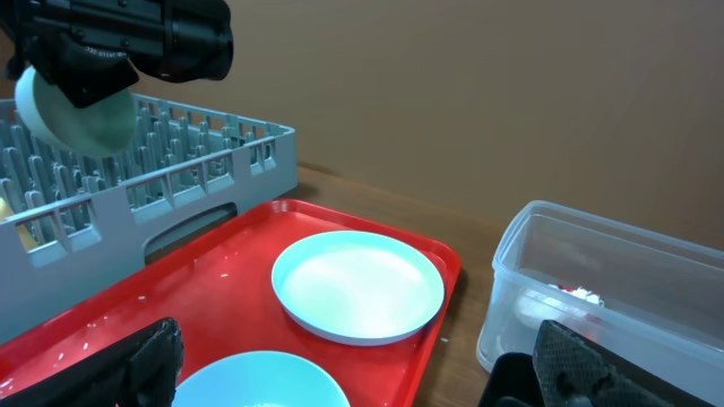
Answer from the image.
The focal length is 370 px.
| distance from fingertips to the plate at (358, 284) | 12.7 in |
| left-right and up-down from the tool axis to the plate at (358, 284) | left: 0.1 in / down: 7.2 in |
